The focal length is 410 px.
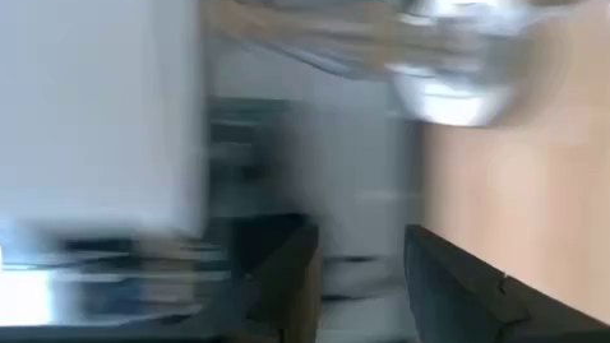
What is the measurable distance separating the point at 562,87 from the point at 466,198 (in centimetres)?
12.9

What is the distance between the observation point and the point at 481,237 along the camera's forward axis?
0.363m

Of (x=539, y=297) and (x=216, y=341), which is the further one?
(x=539, y=297)

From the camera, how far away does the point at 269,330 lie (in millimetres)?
57

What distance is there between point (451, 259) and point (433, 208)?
0.354 m

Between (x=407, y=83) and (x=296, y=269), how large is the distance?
33.7cm

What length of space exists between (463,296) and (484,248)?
0.326 m

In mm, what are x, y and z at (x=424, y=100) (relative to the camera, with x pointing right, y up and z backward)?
(107, 64, -366)

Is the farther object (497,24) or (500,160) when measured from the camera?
(500,160)

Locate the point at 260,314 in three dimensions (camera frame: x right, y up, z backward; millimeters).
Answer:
(-6, -21, -62)

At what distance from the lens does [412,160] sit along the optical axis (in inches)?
16.92

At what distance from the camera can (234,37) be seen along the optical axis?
0.257 m

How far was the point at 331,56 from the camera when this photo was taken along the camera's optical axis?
283 millimetres

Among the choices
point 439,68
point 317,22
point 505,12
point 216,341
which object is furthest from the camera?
point 439,68

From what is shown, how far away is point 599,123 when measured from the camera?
0.881 feet

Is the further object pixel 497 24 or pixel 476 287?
pixel 497 24

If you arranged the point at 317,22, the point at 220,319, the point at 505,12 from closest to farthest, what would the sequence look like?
the point at 220,319 < the point at 317,22 < the point at 505,12

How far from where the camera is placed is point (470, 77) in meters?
0.319

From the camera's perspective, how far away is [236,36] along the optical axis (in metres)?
0.257

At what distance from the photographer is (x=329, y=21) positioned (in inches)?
10.54

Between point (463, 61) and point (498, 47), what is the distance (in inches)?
1.05

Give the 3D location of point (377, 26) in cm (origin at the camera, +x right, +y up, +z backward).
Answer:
(4.9, 9.9, -27.8)

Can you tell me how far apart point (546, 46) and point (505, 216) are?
0.138m
